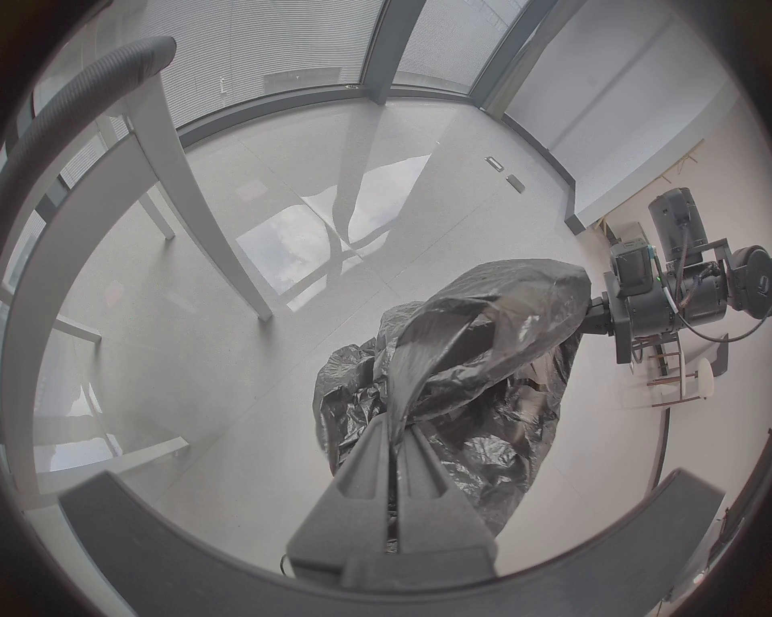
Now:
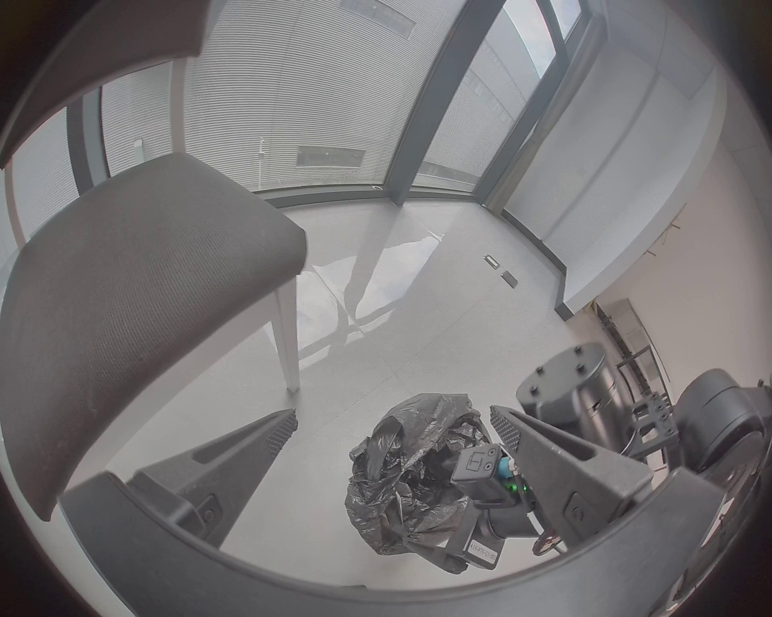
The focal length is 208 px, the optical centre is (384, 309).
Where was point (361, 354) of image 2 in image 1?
[345, 266]
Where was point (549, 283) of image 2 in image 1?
[557, 194]
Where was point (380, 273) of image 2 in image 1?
[362, 174]
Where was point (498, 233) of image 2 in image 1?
[500, 138]
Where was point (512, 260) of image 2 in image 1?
[517, 166]
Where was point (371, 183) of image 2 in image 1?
[345, 83]
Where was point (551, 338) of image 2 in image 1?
[561, 250]
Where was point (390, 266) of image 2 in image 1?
[373, 166]
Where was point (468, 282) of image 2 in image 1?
[469, 184]
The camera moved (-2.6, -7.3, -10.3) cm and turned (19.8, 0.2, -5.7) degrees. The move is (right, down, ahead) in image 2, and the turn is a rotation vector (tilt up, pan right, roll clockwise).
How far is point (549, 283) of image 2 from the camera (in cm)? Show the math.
In image 1: (557, 194)
Lens distortion: too large to triangulate
Estimated depth ≈ 156.4 cm
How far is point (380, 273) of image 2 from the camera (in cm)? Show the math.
In image 1: (362, 174)
Lens distortion: too large to triangulate
Estimated depth ≈ 83.7 cm
